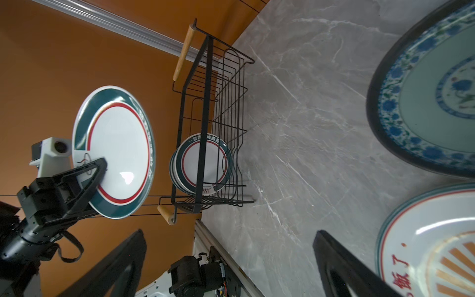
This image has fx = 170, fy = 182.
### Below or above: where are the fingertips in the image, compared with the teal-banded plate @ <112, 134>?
Below.

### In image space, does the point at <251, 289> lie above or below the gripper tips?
Below.

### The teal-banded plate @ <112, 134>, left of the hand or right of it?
Left.

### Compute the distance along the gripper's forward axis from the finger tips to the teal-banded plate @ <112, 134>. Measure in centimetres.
18 centimetres.

